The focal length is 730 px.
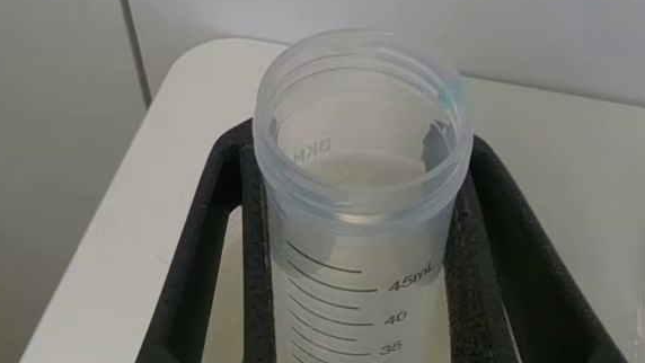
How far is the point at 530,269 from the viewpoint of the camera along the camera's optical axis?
0.324 ft

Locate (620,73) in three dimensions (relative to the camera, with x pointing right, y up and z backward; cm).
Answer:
(12.3, 4.5, -30.6)

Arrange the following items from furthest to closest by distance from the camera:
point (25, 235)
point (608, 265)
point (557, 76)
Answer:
point (25, 235), point (557, 76), point (608, 265)

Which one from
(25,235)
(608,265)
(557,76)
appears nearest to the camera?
(608,265)

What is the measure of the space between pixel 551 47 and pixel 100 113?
9.79 inches

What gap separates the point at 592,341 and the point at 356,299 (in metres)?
0.045

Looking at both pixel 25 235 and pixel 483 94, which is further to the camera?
pixel 25 235

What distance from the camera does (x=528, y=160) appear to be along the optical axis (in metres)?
0.302

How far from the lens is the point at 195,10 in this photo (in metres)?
0.329

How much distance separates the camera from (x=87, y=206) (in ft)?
1.677

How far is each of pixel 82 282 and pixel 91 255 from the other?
12 mm

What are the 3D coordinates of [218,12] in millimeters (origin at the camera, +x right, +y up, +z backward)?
(-47, 76, -326)

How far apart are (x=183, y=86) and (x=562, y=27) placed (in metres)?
0.162

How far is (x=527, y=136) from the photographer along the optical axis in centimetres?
30.9

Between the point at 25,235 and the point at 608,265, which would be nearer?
the point at 608,265

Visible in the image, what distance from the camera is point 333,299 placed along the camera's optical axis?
122 mm

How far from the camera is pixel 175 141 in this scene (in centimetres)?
31.0

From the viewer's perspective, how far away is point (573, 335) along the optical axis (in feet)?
0.287

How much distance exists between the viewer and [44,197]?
0.518m

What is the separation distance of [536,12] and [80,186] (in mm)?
328

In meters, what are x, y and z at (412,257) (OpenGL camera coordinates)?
(0.014, -0.012, -0.116)

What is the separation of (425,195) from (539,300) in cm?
2.2
